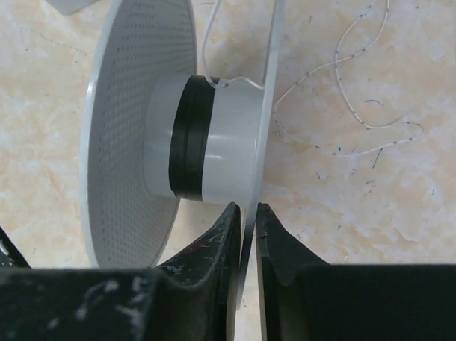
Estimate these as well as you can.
<question>left or right to line up w/ the white perforated spool at x=146, y=46?</question>
<answer>Left</answer>
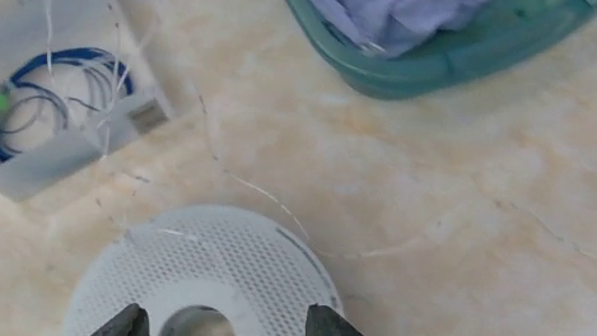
<question>left or right to line up w/ the grey perforated disc at x=209, y=259?</question>
<answer>Left</answer>
